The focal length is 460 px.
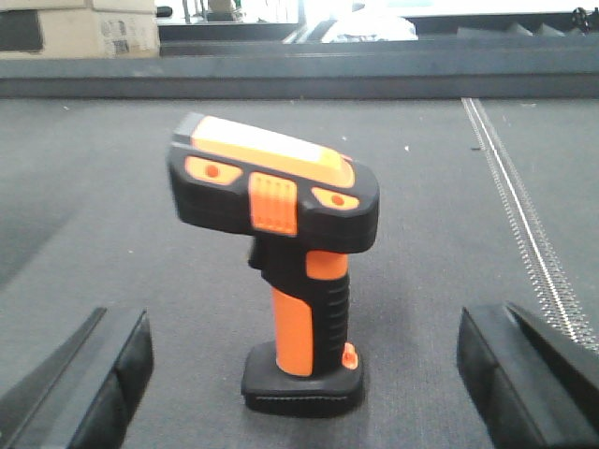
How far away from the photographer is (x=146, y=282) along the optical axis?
0.417m

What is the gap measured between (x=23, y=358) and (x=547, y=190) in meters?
0.524

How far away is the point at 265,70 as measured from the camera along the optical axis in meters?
0.827

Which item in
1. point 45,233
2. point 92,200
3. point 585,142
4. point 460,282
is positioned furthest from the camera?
point 585,142

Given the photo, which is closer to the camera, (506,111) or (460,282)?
(460,282)

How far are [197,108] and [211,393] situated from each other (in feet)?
2.036

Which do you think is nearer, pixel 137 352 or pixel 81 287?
pixel 137 352

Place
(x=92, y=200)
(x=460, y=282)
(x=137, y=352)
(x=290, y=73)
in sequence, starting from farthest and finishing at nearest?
(x=290, y=73) > (x=92, y=200) > (x=460, y=282) > (x=137, y=352)

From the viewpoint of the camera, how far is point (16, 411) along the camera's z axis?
0.247 ft

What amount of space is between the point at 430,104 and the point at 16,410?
30.62 inches

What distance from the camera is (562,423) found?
0.076m

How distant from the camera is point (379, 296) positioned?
0.386 m

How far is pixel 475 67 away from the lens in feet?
2.502

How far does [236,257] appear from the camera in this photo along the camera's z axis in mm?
440

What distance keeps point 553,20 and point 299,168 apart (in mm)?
1789

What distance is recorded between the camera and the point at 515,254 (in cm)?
42.3

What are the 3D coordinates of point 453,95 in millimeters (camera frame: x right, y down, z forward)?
(266, -193, 791)

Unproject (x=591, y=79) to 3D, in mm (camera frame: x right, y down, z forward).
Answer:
(468, -206, 741)

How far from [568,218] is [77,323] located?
46.5 centimetres

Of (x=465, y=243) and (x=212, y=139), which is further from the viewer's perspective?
(x=465, y=243)

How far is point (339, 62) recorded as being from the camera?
79.7cm

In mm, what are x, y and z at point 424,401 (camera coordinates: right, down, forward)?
(81, 123, 298)

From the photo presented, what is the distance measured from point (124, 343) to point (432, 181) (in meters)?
0.498
